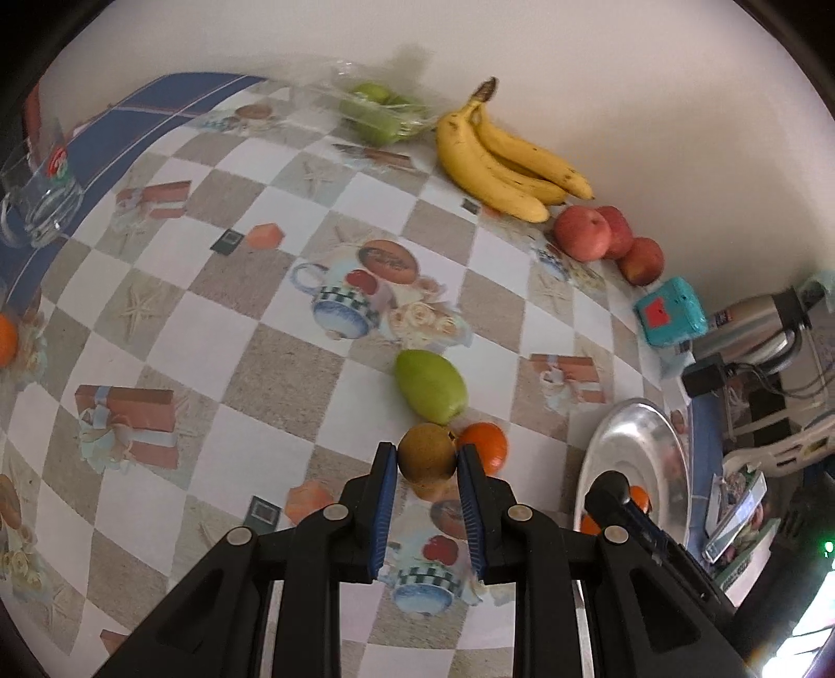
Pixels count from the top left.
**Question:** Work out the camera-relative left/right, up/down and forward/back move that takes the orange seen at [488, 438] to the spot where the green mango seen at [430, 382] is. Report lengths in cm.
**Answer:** Left: 3.7 centimeters, up: 3.7 centimeters, back: 0.7 centimeters.

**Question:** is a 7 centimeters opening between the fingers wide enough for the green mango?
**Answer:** Yes.

